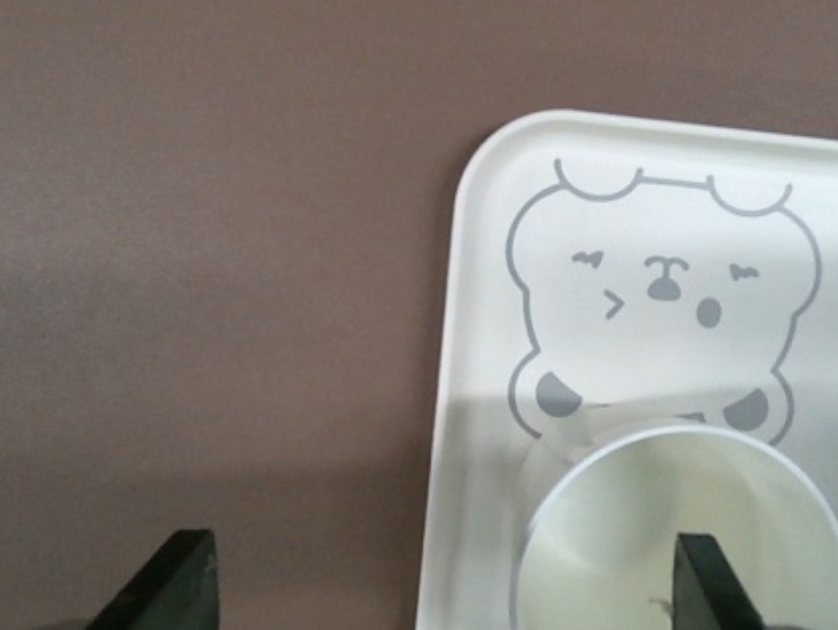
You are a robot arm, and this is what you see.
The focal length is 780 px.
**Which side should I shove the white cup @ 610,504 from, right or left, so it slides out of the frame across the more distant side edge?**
Right.

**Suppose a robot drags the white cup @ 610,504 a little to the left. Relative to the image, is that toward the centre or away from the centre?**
Toward the centre.

